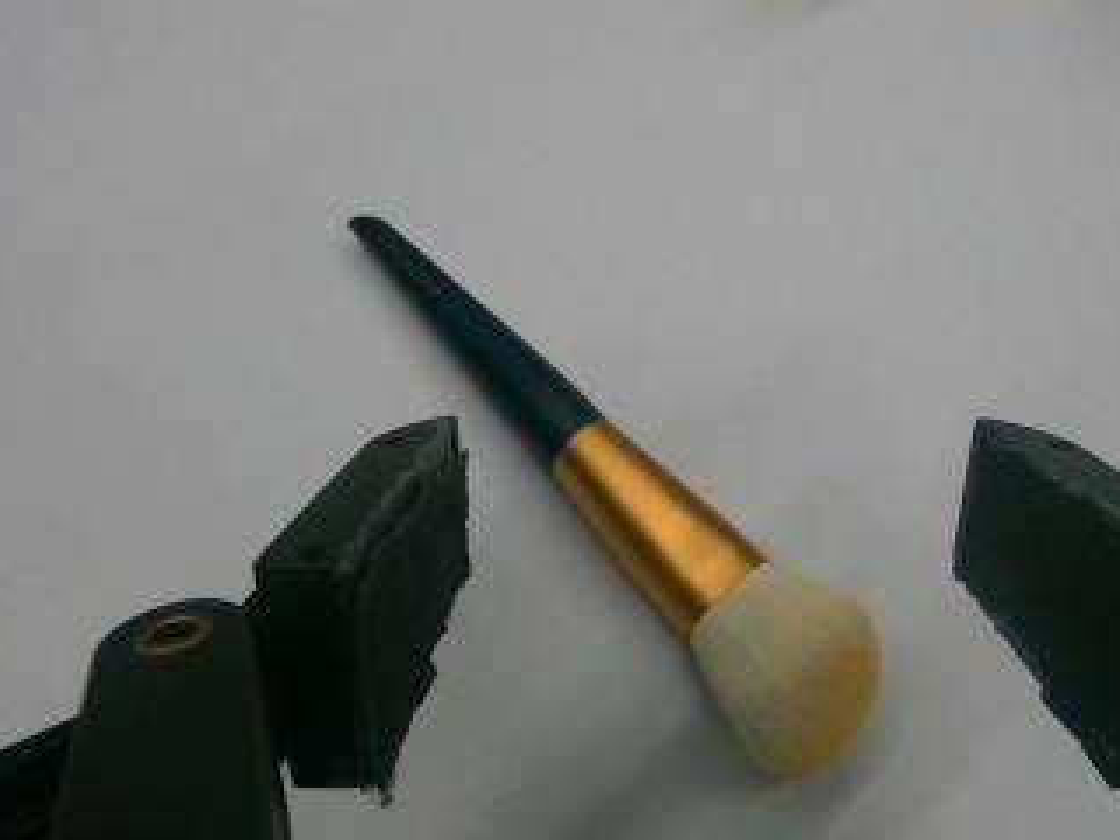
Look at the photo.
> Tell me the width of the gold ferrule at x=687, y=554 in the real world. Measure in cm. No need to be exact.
About 2 cm.
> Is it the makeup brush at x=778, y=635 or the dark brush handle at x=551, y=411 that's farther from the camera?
The dark brush handle.
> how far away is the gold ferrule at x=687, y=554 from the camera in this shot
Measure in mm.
About 148 mm.
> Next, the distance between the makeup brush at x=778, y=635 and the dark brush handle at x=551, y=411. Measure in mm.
About 69 mm.
